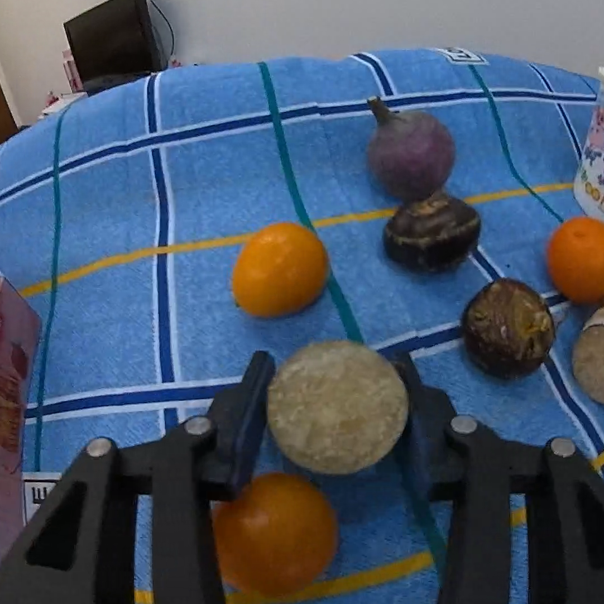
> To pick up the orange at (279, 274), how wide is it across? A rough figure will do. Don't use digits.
Four centimetres.
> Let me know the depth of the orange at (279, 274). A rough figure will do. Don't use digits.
Thirteen centimetres.
